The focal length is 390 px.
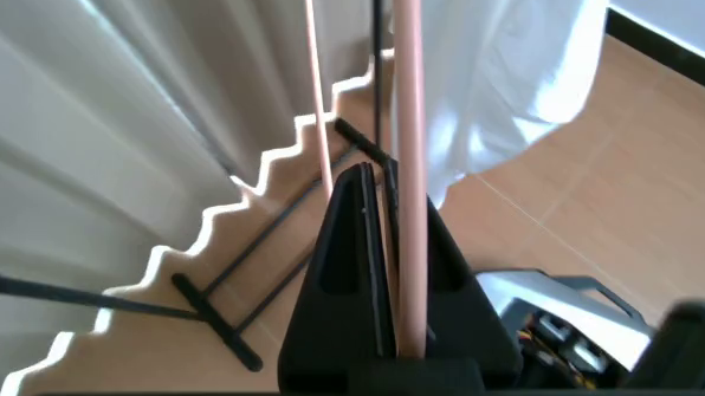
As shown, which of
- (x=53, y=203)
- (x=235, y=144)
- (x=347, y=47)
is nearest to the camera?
(x=53, y=203)

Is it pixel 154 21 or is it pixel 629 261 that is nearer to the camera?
pixel 154 21

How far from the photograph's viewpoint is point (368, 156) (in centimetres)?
135.1

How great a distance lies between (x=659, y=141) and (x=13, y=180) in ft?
5.899

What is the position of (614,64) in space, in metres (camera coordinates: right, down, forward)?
(0.989, -0.506, 1.456)

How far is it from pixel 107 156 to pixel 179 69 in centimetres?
24.6

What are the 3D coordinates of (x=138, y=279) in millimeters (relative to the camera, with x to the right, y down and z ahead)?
(-691, 264, 1236)

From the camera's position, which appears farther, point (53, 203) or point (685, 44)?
point (685, 44)

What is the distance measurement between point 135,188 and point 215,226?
1.347 feet

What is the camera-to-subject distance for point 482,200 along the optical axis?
1296 mm

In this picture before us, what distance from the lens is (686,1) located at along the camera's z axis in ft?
4.187

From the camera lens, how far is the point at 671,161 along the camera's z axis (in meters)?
1.292

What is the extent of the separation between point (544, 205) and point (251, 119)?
976 millimetres

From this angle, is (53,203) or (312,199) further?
(312,199)

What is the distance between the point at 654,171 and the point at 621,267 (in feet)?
1.200

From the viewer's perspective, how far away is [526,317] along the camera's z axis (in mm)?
900

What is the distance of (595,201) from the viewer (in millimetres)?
1264

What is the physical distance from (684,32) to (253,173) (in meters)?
1.565

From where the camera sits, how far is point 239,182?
4.270ft

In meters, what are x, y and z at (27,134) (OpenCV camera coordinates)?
(-0.555, -0.109, 0.644)

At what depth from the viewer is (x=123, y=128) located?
32.25 inches

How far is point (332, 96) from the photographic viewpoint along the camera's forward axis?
141.4 cm

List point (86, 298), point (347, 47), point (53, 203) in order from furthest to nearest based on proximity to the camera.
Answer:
point (347, 47)
point (53, 203)
point (86, 298)
